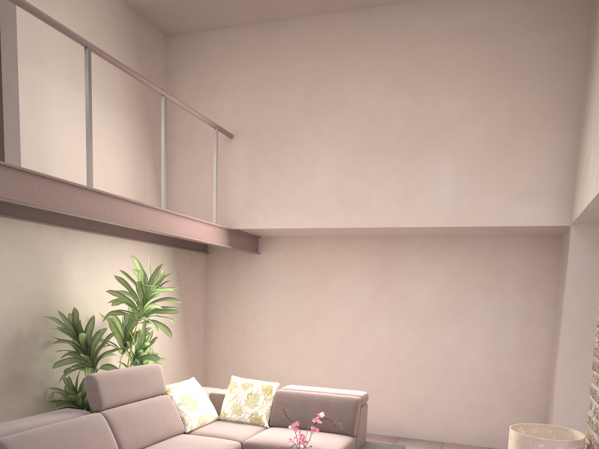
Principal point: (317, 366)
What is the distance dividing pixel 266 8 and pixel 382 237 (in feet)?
8.06

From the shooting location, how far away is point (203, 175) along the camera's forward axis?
225 inches

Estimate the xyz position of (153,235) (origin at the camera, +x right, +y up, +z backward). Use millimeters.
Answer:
(-1714, 1362, -5544)

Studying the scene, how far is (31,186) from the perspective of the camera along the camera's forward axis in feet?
10.7

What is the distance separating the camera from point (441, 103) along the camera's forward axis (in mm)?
4870

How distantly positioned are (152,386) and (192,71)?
11.8 ft

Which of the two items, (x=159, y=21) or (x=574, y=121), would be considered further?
(x=159, y=21)

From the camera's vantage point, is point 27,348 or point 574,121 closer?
point 27,348

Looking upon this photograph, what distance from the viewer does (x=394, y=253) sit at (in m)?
5.83

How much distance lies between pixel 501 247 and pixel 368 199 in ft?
4.85

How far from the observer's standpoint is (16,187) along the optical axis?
318cm

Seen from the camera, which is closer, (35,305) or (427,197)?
(35,305)

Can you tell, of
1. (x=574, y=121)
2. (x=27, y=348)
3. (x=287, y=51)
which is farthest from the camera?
(x=287, y=51)

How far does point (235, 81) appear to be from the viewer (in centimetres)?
550

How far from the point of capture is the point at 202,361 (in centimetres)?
669

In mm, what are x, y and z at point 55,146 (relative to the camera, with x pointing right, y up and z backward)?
(-2177, 1829, -4413)

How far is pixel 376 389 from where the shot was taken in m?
6.06

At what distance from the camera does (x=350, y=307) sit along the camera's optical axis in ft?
19.9

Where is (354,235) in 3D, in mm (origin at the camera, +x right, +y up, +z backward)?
(415, 1451, -5904)

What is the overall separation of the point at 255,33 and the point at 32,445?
15.1 feet

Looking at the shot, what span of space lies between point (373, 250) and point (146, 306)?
8.65 ft

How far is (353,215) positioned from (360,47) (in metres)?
1.56

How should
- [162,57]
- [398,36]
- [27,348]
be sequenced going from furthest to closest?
[162,57] → [398,36] → [27,348]
